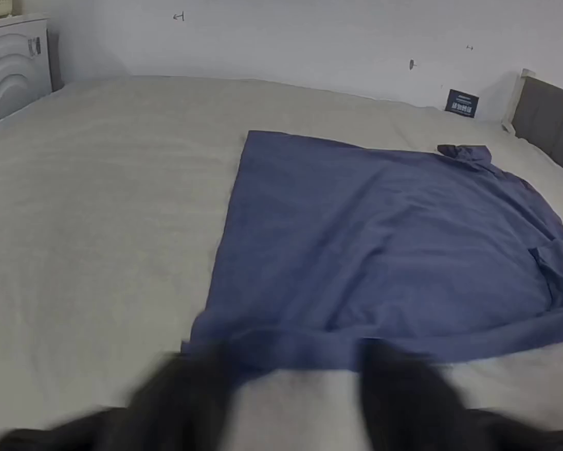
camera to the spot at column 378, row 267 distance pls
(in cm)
About 29.4 cm
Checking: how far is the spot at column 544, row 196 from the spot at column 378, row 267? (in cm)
About 58.1 cm
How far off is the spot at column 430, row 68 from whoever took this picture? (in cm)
About 103.4 cm
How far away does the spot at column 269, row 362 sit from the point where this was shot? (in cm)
About 20.6 cm
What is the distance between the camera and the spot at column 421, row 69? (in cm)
About 104.3 cm
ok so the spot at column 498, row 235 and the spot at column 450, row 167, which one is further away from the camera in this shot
The spot at column 450, row 167
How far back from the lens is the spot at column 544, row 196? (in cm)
About 51.3 cm
